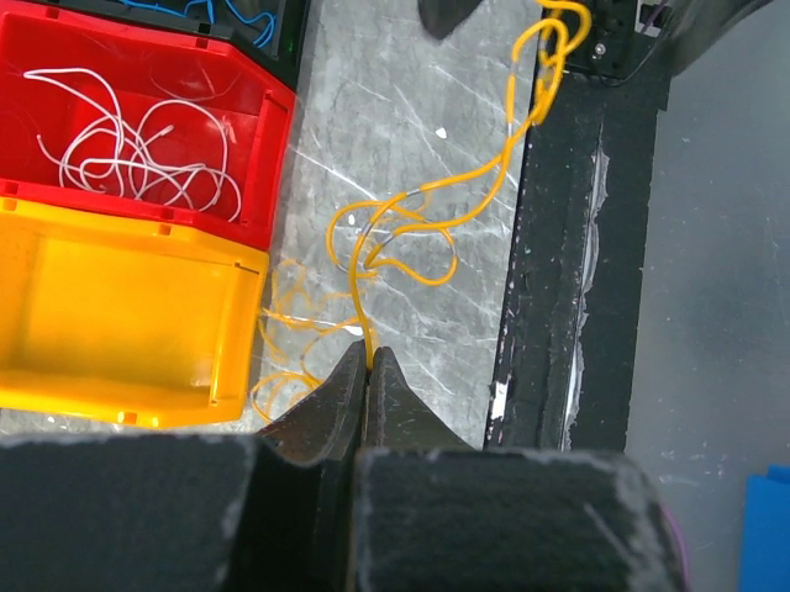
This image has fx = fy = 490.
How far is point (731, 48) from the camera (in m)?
0.444
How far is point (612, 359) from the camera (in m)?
0.403
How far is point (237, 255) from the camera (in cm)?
32.2
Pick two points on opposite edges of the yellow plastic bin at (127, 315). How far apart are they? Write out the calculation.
Physical size ≈ 12.0 cm
Opposite edges: (106, 421), (135, 220)
Size in pixels = √((135 − 106)² + (421 − 220)²) = 203 px
